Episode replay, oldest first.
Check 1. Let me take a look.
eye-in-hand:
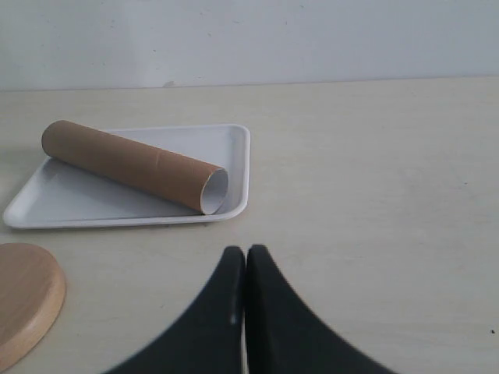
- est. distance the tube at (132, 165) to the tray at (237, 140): 154 mm
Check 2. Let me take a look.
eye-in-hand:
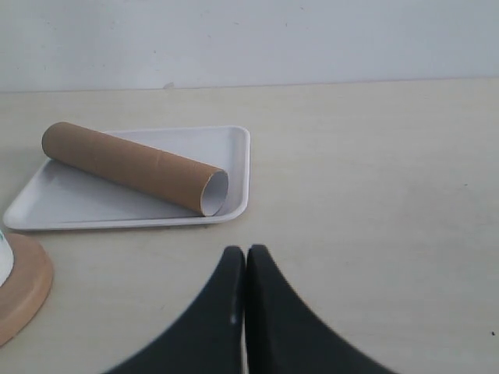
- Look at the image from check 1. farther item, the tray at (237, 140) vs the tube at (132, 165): the tray
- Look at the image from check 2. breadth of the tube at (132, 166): 49 mm
